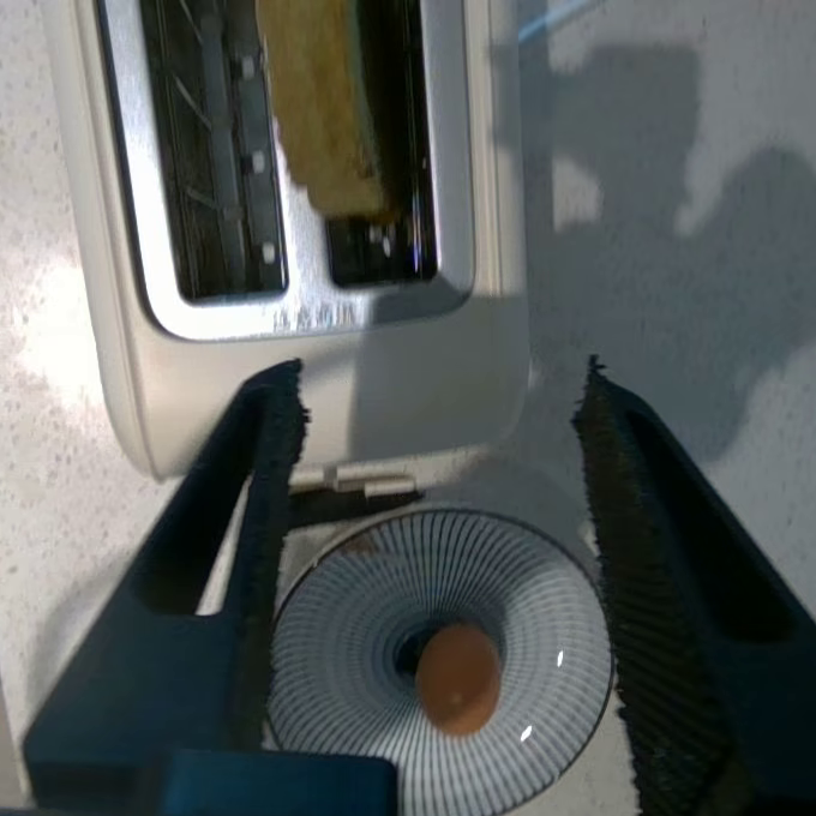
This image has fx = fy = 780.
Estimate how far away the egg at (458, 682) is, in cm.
36.9
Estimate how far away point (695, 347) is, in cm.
40.8
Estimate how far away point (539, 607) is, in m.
0.386
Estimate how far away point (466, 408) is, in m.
0.214
